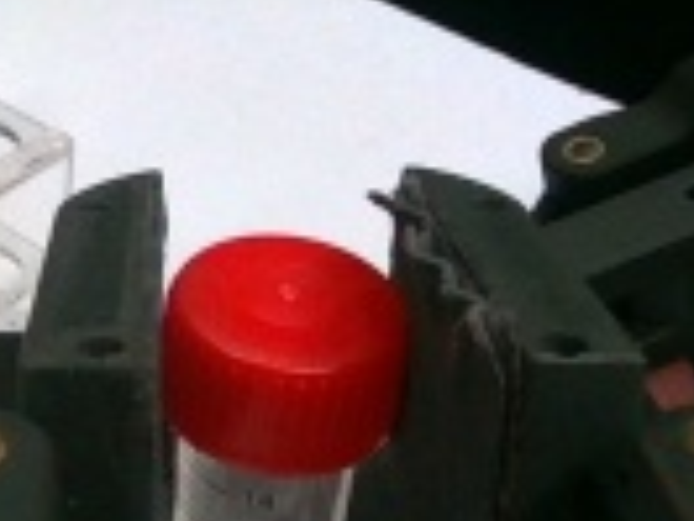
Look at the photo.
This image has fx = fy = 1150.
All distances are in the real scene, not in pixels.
Pixel column 207, row 455 lies at a distance from pixel column 23, row 302 of about 209 millimetres.
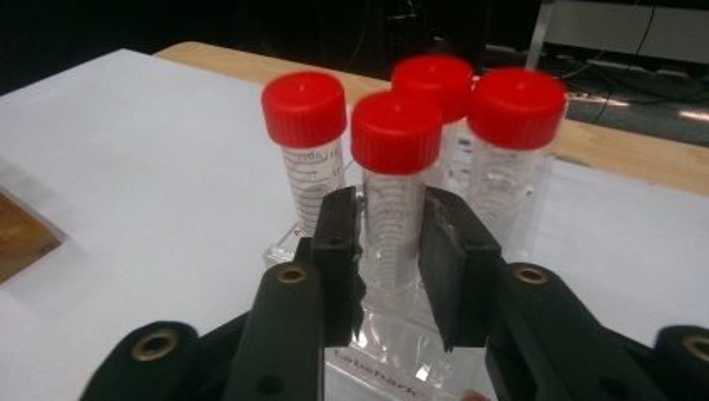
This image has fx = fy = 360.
Pixel column 315, row 157 lies at a distance from pixel column 631, row 189 of about 241 millimetres.
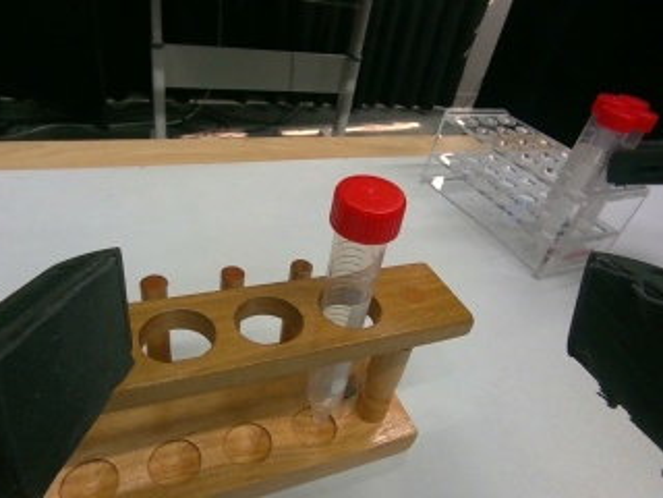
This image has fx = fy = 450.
Pixel column 272, row 353 lies at a distance from pixel column 222, row 357 of about 15 millimetres.
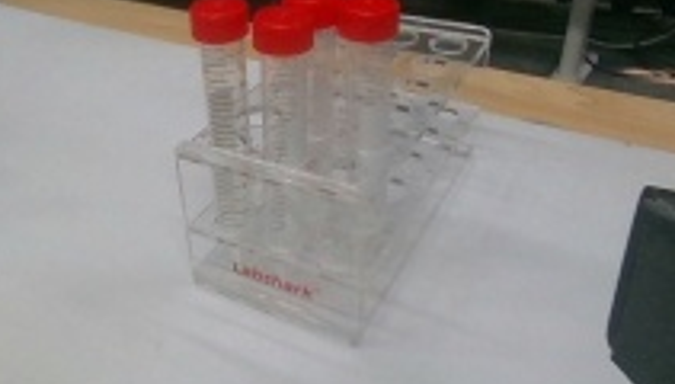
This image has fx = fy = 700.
Pixel column 81, row 171 lies at a distance from pixel column 526, row 136 of about 251 millimetres.
